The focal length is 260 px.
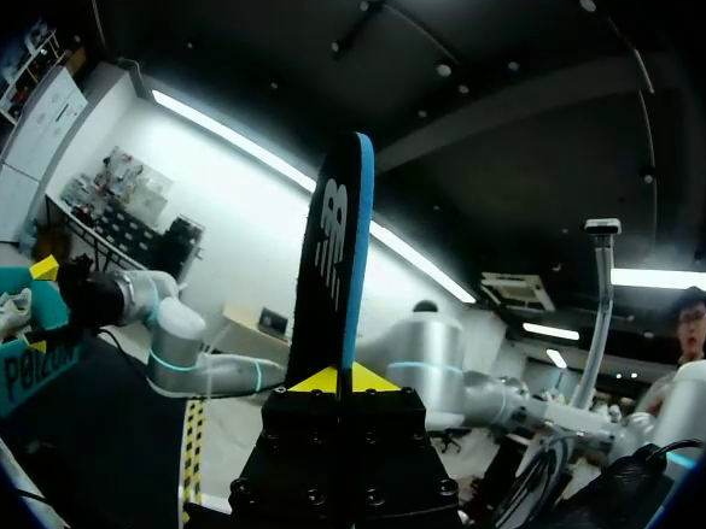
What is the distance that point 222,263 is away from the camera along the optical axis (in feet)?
8.828

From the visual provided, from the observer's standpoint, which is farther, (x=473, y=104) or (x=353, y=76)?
(x=353, y=76)

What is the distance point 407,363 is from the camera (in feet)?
1.117

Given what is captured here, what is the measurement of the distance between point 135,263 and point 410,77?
10.509ft

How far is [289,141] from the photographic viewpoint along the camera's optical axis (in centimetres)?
284.5

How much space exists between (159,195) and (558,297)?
525.2 cm

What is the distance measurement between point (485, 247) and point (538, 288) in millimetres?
1143

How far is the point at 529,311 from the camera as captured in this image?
3.536 m

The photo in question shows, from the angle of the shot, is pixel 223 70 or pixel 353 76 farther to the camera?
pixel 223 70

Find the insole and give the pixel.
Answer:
(337,263)

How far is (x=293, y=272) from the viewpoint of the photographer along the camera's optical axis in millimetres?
3104

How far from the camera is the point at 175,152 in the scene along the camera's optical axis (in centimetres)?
242.2

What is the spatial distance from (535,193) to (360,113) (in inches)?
85.22

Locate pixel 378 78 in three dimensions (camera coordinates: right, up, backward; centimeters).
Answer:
(25.6, 181.2, -199.3)

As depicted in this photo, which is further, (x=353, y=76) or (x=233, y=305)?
(x=233, y=305)

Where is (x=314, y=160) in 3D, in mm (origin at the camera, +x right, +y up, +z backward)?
(-480, 1308, -2995)

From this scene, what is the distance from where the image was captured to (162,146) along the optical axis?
2.331m

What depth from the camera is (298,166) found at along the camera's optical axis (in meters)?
2.724
